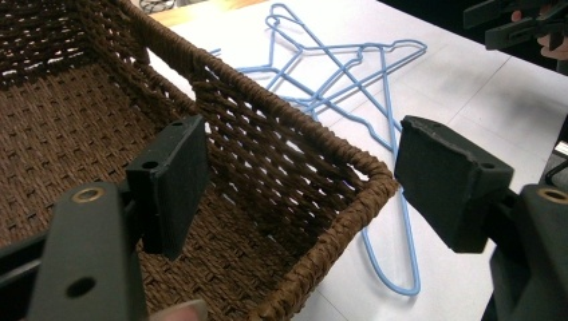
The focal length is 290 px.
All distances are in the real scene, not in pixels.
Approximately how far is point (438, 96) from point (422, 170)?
35.3 cm

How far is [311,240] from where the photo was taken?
193mm

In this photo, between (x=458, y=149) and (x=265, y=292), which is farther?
(x=265, y=292)

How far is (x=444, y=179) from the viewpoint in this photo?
87 mm

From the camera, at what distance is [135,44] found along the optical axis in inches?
9.72

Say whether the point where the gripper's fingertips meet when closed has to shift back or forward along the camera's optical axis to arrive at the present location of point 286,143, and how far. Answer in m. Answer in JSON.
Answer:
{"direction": "forward", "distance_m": 0.058}

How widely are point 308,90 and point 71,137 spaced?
25.8 centimetres

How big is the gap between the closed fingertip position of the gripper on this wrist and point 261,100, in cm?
6.5

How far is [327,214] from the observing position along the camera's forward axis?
0.17 metres

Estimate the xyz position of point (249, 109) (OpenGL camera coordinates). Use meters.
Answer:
(-0.021, 0.032, -0.178)

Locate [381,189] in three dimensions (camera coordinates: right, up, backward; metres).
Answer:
(0.040, -0.012, -0.119)

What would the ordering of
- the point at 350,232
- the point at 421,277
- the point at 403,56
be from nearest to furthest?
the point at 350,232 → the point at 421,277 → the point at 403,56

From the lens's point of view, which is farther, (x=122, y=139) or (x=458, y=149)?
(x=122, y=139)

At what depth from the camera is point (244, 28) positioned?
46.3cm

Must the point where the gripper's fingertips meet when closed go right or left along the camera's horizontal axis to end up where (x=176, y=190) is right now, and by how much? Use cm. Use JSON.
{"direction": "left", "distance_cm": 3.5}

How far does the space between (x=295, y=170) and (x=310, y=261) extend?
0.255ft

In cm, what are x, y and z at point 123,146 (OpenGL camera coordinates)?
(-15.0, 1.3, -27.0)

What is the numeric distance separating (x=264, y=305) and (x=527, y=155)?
15.17 inches

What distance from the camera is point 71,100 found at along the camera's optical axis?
0.30 metres

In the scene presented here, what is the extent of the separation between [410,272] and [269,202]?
0.409ft

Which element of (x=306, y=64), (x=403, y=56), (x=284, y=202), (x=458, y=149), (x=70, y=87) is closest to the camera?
(x=458, y=149)

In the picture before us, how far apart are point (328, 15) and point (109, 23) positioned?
0.39m

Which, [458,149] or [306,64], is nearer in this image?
[458,149]

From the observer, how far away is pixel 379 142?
0.32m

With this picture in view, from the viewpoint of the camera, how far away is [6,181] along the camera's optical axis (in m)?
0.23

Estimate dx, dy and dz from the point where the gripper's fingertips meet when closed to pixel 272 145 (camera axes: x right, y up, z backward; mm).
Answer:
(-12, 5, -67)

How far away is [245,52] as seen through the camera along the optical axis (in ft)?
1.36
